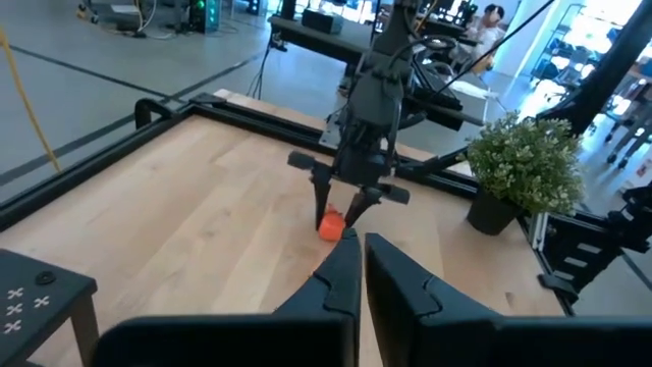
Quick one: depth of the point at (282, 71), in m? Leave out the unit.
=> 3.971
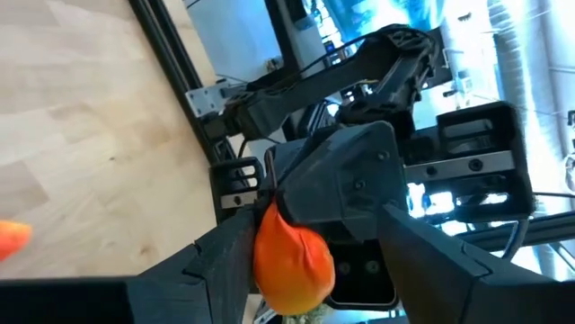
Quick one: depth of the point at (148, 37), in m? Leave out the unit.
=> 0.515
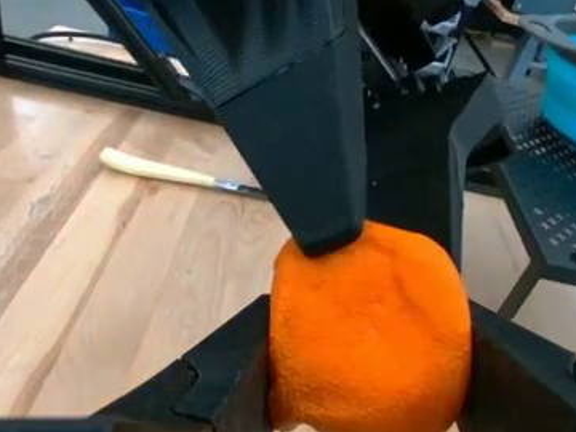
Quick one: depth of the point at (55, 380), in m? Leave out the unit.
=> 0.318
